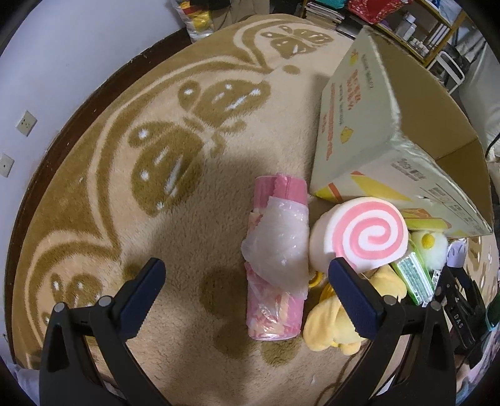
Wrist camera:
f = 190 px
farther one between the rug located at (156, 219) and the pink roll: the rug
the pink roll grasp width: 47 millimeters
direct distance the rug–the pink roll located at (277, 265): 109 millimeters
